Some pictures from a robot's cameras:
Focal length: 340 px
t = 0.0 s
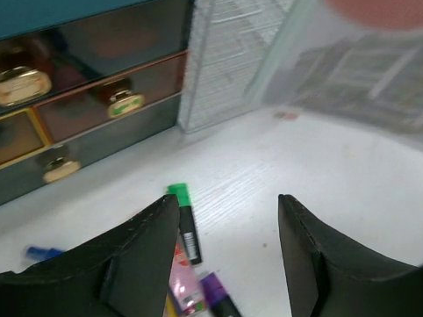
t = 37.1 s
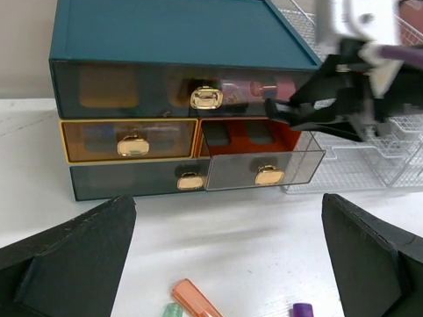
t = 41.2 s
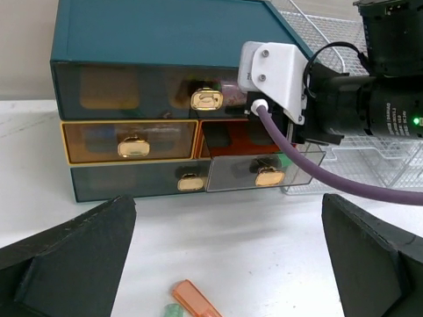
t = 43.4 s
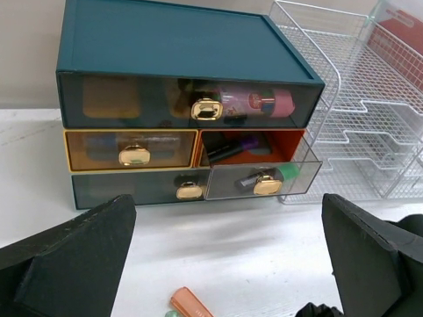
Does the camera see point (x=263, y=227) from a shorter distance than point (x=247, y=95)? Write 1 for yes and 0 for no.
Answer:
0
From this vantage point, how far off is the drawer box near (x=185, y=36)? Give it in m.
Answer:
I'd say 0.484 m.
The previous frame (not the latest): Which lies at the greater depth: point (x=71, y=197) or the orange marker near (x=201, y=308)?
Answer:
Point (x=71, y=197) is the farther one.
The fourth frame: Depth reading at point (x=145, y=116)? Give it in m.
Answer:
Maybe 0.424 m.
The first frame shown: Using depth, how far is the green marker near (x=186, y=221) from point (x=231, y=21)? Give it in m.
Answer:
0.236 m or so.
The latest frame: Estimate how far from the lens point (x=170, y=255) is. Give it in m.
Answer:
Roughly 0.487 m from the viewpoint.
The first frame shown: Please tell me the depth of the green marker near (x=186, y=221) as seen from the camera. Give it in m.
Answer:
That's 0.429 m.
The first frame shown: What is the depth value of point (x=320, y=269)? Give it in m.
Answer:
That's 0.071 m.
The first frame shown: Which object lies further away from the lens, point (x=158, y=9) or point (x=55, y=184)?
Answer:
Point (x=55, y=184) is further away.
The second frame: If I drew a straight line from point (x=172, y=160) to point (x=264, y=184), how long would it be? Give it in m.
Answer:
Estimated: 0.131 m.
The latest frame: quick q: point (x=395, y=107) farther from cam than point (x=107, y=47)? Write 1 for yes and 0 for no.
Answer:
1
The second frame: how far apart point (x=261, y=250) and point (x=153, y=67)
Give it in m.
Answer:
It comes to 0.295 m.
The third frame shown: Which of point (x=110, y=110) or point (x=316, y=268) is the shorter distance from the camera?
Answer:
It's point (x=110, y=110).
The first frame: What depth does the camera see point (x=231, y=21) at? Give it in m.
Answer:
0.347 m.
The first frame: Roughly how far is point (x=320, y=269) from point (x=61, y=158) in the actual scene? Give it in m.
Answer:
That's roughly 0.385 m.
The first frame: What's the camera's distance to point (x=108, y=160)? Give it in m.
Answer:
It's 0.467 m away.
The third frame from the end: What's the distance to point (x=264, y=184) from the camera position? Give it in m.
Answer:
0.443 m, roughly.
